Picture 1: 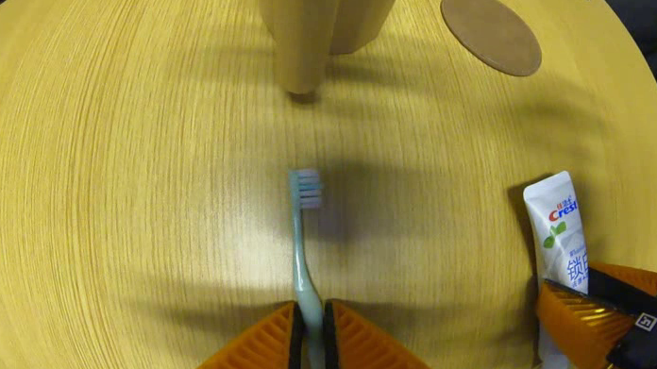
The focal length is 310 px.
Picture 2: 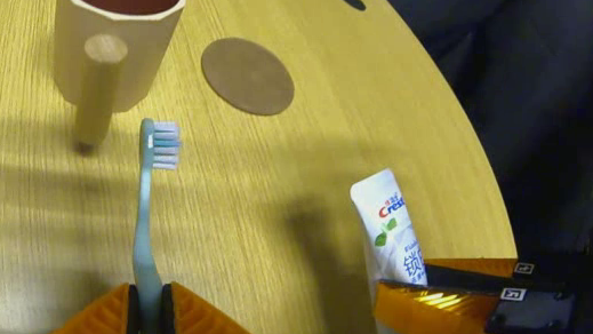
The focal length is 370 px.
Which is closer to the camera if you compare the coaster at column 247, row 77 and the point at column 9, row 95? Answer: The point at column 9, row 95.
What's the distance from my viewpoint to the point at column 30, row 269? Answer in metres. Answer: 0.172 metres.
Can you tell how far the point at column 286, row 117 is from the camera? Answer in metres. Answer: 0.344 metres.
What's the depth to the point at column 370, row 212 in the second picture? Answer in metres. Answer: 0.234 metres.
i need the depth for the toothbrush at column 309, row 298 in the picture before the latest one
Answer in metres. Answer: 0.139 metres.
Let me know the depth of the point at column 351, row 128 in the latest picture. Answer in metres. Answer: 0.392 metres.
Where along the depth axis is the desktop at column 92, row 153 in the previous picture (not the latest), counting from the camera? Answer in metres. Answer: 0.140 metres.
